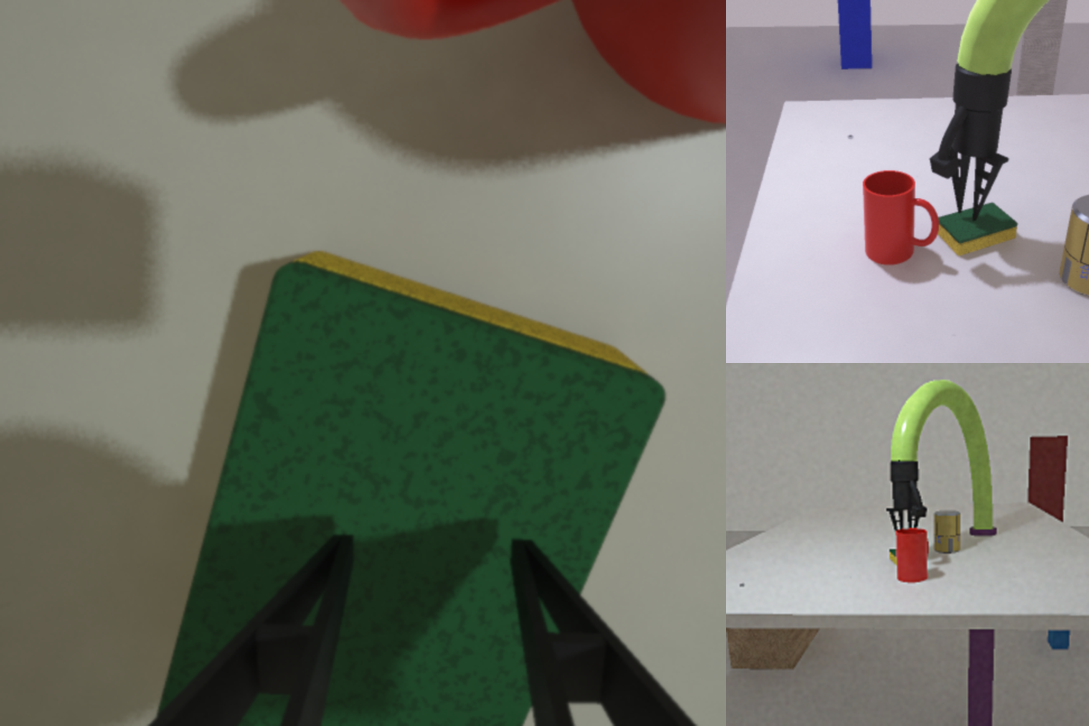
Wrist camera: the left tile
Guess how far the point at 723,484 is from the lens. No need to be exact.

13 centimeters

Farther one, the point at 631,471 or the point at 295,211?

the point at 295,211

Please report the distance between the lens and the sponge at 418,499. No need to be exact.

11 centimeters

Depth to the point at 646,279, please. No need to be exact.

12 centimeters

How far off is the sponge at 418,499 from the point at 159,101? No need to be exact.

8 centimeters

How far away does the point at 531,509 sit from the point where this was shot? No need to be exact.

11 centimeters

Camera-to-point at 496,439 range? No need to be exact.

10 centimeters

Give me the range from the camera to the point at 159,101. No need to be exact.

12 centimeters

